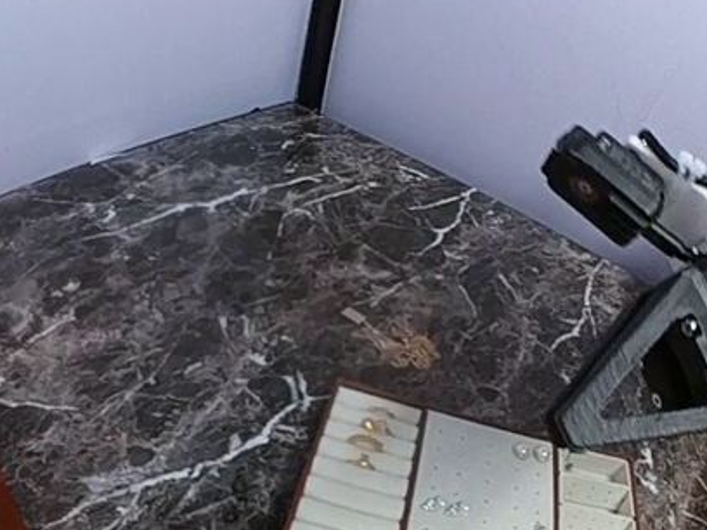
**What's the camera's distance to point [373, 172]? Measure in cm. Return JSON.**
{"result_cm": 68.2}

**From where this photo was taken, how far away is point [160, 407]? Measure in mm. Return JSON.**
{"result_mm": 360}

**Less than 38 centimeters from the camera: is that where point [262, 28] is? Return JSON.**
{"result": false}

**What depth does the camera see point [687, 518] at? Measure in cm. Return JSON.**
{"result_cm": 35.2}

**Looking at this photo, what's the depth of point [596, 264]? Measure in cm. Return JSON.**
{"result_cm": 61.2}

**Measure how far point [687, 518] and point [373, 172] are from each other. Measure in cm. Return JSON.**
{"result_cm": 48.7}

